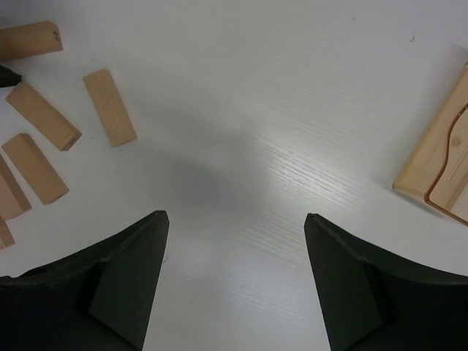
Prompt: If the photo were flipped vertically, which side would the wood block near (99, 83) be on, right or left?
Response: left

Prompt: Which direction, as seen by the camera, would carry the wood block near (99, 83) away from the light-tan rectangular wooden block near (23, 98) rather than toward it: left or right?
Response: right

Prompt: If the light-tan rectangular wooden block near (23, 98) were pushed a little toward the left edge of the frame, would it get farther from the centre?
Response: yes

